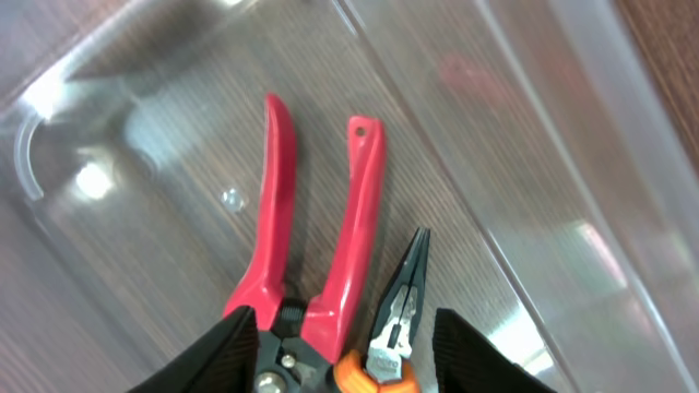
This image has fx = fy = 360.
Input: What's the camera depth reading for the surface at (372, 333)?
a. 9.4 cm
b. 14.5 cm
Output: b
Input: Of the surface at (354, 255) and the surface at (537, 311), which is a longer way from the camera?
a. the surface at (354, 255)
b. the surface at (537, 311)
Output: b
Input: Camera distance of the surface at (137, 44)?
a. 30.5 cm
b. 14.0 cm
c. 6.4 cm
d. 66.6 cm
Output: b
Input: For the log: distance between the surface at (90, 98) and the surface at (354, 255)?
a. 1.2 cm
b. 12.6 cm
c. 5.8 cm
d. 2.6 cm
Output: b
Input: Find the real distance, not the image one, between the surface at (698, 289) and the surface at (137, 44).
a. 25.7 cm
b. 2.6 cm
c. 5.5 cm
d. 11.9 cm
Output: a
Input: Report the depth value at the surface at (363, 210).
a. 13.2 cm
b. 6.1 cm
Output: a
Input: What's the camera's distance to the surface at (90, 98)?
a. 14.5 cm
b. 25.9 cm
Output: a
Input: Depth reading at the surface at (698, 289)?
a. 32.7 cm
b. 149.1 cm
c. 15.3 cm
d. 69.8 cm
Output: c
